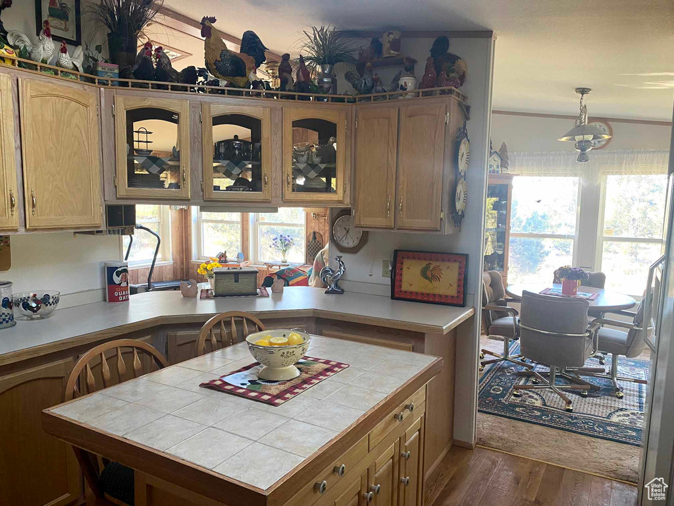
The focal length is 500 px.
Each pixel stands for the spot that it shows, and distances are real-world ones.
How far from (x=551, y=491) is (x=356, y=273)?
178 centimetres

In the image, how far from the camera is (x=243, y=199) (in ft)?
10.1

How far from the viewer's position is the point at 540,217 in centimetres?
648

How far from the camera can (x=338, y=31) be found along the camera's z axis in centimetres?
334

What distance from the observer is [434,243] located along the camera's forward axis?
328cm

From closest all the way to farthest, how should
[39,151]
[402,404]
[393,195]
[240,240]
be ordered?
[402,404] → [39,151] → [393,195] → [240,240]

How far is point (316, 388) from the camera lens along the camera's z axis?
5.68 ft

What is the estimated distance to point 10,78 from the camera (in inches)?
90.3

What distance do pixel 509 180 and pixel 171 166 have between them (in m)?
4.41

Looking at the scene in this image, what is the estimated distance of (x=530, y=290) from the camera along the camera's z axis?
467cm

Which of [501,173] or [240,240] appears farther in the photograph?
[240,240]

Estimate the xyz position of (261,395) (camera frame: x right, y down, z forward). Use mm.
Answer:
(-251, 475, 1651)

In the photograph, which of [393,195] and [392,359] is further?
[393,195]

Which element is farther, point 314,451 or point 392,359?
point 392,359

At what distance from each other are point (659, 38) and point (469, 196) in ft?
4.42

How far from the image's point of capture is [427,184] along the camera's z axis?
9.62ft

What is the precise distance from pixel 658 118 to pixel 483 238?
4.00 m

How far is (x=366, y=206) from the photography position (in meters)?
3.15

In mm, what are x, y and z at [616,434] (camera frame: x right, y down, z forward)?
(1941, 1260, 3441)

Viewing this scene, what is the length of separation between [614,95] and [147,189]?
13.7ft

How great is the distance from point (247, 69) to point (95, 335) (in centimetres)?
177

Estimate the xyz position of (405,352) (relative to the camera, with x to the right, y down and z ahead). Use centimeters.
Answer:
(30, 44, 218)

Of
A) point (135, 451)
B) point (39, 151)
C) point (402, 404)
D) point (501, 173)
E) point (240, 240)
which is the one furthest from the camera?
point (240, 240)
